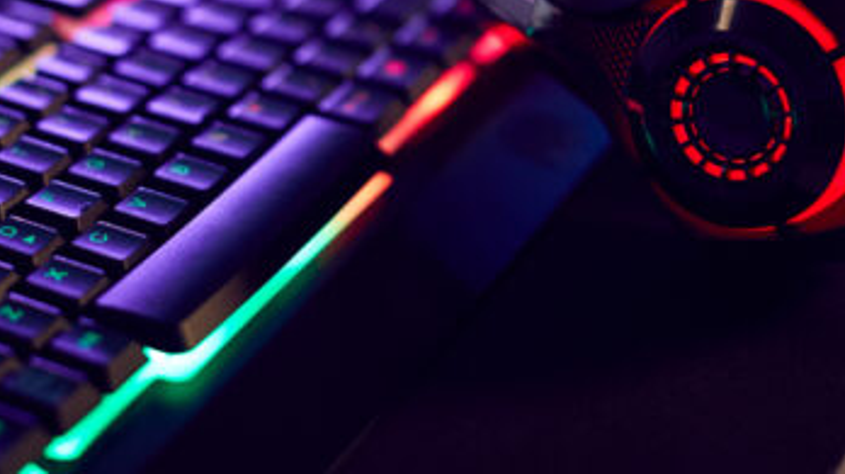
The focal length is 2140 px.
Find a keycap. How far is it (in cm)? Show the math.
Location: (241, 234)
Edge pixels: (127, 331), (363, 130)
Size in the image = sqrt((363 - 127)^2 + (331 - 130)^2) = 310 px
Physical size: about 8.9 cm
Distance from the camera = focal length * physical size / size in the image = 2140 * 8.9 / 310 = 61.4 cm
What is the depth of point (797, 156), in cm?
59.0
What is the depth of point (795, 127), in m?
0.59
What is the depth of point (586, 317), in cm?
61.8
